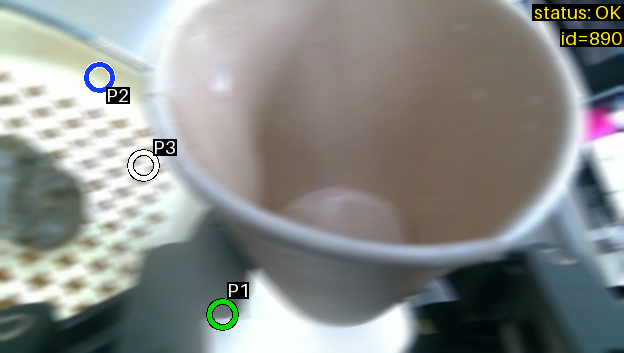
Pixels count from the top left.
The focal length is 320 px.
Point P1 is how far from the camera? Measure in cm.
7.6 centimeters.
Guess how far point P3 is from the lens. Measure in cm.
17.8 centimeters.
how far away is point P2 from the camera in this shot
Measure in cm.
16.8 centimeters.
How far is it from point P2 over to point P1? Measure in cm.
15.5 centimeters.
